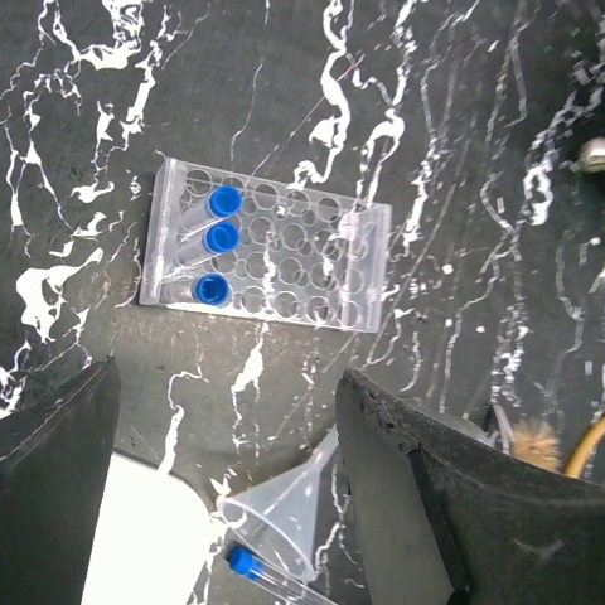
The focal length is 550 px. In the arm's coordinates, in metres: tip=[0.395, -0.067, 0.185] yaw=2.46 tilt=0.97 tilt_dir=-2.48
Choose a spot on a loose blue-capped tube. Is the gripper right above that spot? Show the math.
Loose blue-capped tube: pixel (247, 565)
Spot straight below the gripper: (136, 355)
Offset right in the image: about 0.062 m
Offset up in the image: about -0.120 m
Image right, in the arm's axes = (cos(yaw), sin(yaw)) = (cos(2.46), sin(2.46)) = (-0.777, 0.630)
Image up, in the arm's axes = (-sin(yaw), cos(yaw)) = (-0.630, -0.777)
Move = offset right * image right + offset up * image up = 0.062 * (-0.777, 0.630) + (-0.120) * (-0.630, -0.777) = (0.027, 0.132) m
New position = tip + move = (0.395, -0.067) + (0.027, 0.132) = (0.422, 0.065) m
Length of the move = sqrt(0.027^2 + 0.132^2) = 0.135 m
Lined up (within 0.02 m)? 0.135 >= 0.02, so no
